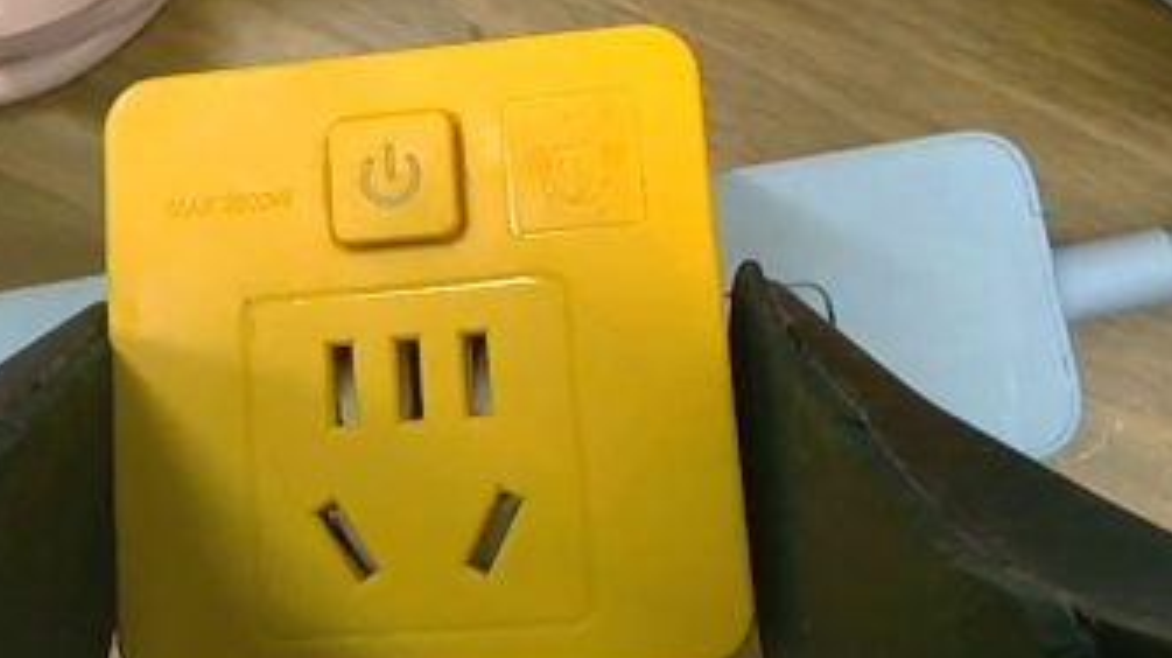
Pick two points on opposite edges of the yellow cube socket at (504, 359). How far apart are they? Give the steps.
Physical size: about 5.4 cm
Edges: (118, 385), (722, 345)
Apparent size = sqrt((722 - 118)^2 + (385 - 345)^2) = 605 px
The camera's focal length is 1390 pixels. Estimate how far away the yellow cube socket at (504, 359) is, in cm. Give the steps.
Depth = focal length * physical size / apparent size = 1390 * 5.4 / 605 = 12.4 cm
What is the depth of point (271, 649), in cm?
12.0
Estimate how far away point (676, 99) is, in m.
0.122
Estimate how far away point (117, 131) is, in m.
0.129
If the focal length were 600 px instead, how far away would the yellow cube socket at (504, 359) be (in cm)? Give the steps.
Depth = focal length * physical size / apparent size = 600 * 5.4 / 605 = 5.4 cm
